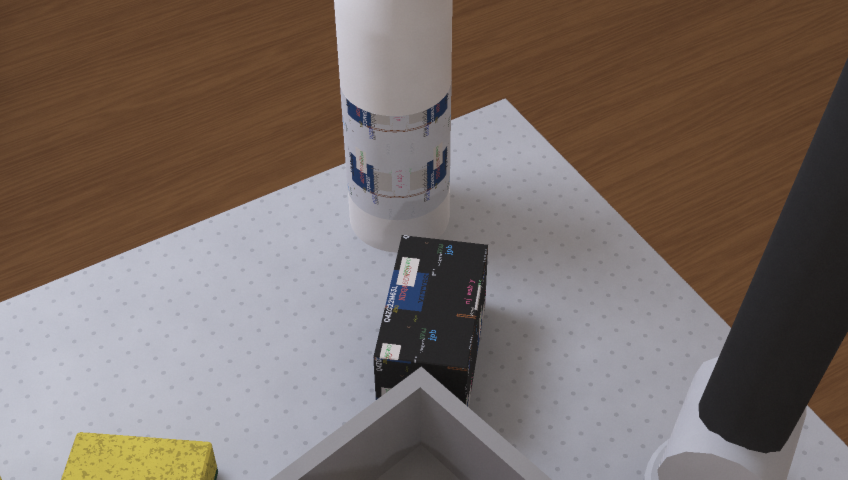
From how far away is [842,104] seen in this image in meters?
0.572

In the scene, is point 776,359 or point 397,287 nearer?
point 776,359

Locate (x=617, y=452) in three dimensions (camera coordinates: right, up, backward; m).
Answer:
(0.144, -0.158, -0.908)

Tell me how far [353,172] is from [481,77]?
1.238 m

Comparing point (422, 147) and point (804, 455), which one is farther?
point (422, 147)

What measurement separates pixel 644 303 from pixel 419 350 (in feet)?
0.738

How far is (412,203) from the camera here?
1.005m

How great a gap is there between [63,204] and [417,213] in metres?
1.139

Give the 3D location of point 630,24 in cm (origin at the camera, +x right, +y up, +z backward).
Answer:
(39.1, 40.8, -231.1)

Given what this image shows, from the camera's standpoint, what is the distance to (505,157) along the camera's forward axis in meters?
1.127

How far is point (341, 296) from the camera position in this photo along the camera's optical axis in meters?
1.013

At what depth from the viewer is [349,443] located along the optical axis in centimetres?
83.0

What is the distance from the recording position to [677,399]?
0.941 meters

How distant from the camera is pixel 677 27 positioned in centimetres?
230.4

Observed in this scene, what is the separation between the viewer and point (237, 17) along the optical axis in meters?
2.332

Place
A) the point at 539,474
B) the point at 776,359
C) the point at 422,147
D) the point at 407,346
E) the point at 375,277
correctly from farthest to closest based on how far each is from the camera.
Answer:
1. the point at 375,277
2. the point at 422,147
3. the point at 407,346
4. the point at 539,474
5. the point at 776,359

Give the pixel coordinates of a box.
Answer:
[433,314]

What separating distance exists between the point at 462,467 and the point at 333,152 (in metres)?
1.253
